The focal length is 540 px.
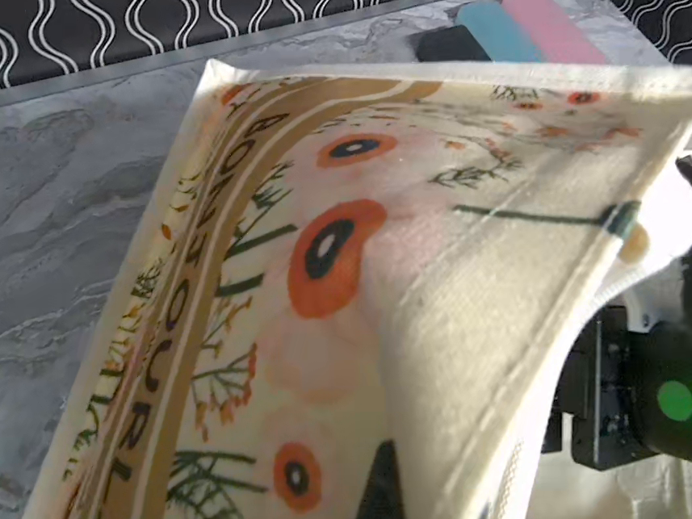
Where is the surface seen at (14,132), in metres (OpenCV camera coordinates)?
(-0.283, -0.107, 0.509)

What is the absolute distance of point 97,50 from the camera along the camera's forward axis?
1.822 ft

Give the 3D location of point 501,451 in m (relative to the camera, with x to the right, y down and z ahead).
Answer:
(0.023, 0.026, 0.081)

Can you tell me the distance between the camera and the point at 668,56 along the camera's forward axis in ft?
2.355

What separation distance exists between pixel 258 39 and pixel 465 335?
56.7 centimetres

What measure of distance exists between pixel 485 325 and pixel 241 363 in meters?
0.075

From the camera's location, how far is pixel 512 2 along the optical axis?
0.657 m

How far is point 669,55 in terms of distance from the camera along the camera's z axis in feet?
2.350

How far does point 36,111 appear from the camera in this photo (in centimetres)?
52.1

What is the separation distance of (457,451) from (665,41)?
33.41 inches

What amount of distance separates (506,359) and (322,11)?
0.628 metres

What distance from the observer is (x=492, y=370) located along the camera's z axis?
0.090 metres

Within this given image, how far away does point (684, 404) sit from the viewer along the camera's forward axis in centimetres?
22.0

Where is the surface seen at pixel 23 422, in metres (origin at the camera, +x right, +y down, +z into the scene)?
(-0.209, 0.097, 0.417)

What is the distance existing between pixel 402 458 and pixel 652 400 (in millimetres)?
191

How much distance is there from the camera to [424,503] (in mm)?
80

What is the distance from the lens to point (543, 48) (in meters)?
0.624

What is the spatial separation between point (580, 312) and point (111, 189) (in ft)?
1.545
